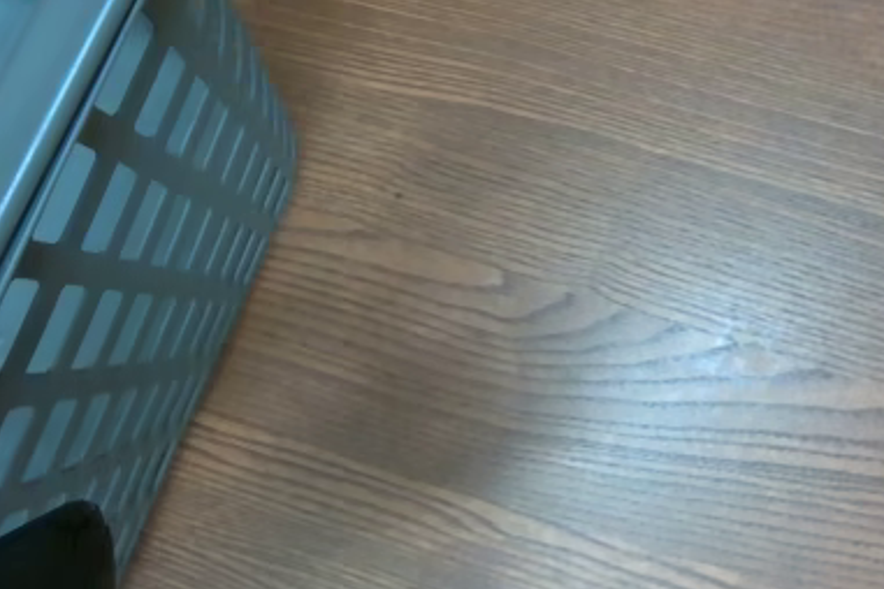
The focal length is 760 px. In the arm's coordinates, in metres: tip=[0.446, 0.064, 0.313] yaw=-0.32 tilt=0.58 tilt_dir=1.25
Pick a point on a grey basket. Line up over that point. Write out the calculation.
Grey basket: at (24, 147)
Where the gripper would land: (490, 412)
Gap right in the picture ~ -0.094 m
Gap up in the picture ~ 0.066 m
Picture right, in the arm's axes = (cos(yaw), sin(yaw)) = (cos(-0.32), sin(-0.32)) = (0.949, -0.315)
Picture up, in the arm's axes = (-sin(yaw), cos(yaw)) = (0.315, 0.949)
Move = gap right * picture right + gap up * picture up = -0.094 * (0.949, -0.315) + 0.066 * (0.315, 0.949) = (-0.068, 0.092) m
Goal = tip + move = (0.446, 0.064) + (-0.068, 0.092) = (0.378, 0.156) m
Distance to move = sqrt((-0.068)**2 + 0.092**2) = 0.114 m
Lined up before moving (within 0.02 m)? 0.114 >= 0.02, so no
